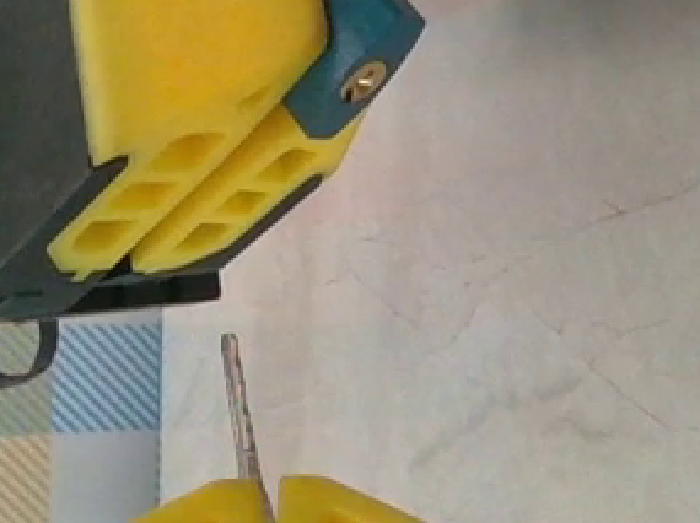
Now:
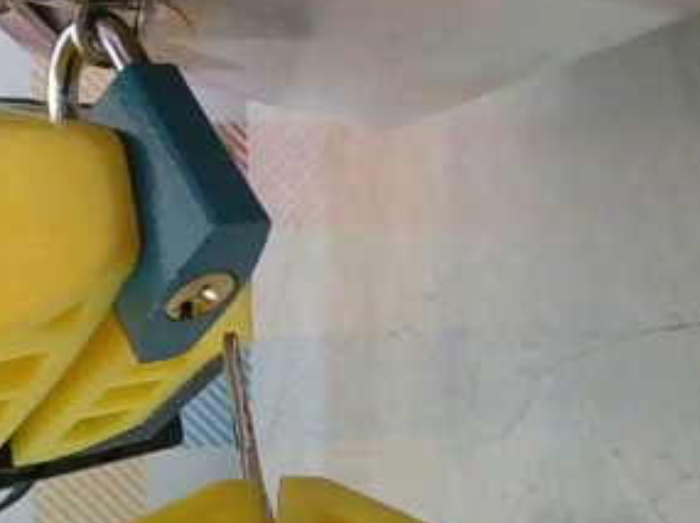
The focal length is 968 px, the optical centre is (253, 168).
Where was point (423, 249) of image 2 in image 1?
[368, 196]
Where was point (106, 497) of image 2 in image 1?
[12, 479]
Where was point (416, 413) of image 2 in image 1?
[356, 346]
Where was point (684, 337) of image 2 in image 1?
[621, 221]
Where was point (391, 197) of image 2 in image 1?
hidden
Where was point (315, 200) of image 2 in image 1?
hidden
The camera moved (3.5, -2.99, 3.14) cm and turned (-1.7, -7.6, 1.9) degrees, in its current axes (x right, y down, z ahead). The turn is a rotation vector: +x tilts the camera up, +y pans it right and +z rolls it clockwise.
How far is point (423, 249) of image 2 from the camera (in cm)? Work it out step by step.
In image 1: (368, 196)
Lens distortion: small
Without the rotation = (368, 196) rotated by (1.7, 7.6, -1.9) degrees = (501, 161)
Shift in y = 161 - 249 = -88 px
Pixels from centre = 161 - 168 = -7 px
Depth = (focal length × move down - pixels from centre × move ahead) / shift = (968 × (-2.99) - (-7) × 3.14) / (-88) = (-2894.32 - (-21.98)) / (-88) = -2872.34 / (-88) = 32.6 cm
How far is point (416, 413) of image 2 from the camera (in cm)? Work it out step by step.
In image 1: (356, 346)
Lens distortion: small
Without the rotation = (356, 346) rotated by (1.7, 7.6, -1.9) degrees = (493, 315)
Shift in y = 315 - 413 = -98 px
Pixels from centre = 315 - 168 = 147 px
Depth = (focal length × move down - pixels from centre × move ahead) / shift = (968 × (-2.99) - 147 × 3.14) / (-98) = (-2894.32 - 461.58) / (-98) = -3355.9 / (-98) = 34.2 cm
